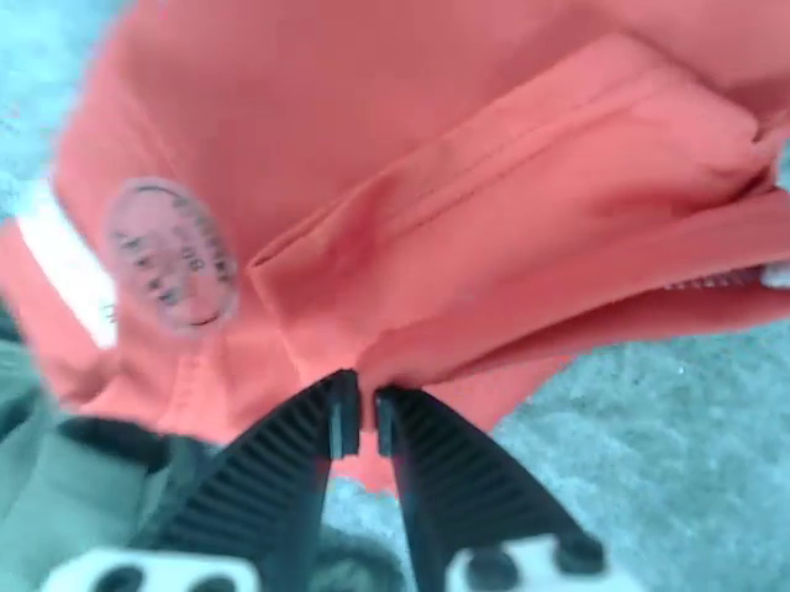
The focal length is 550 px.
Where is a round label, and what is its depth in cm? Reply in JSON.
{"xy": [167, 253], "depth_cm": 12.8}
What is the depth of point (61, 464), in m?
0.133
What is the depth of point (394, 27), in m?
0.134
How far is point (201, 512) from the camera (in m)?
0.085
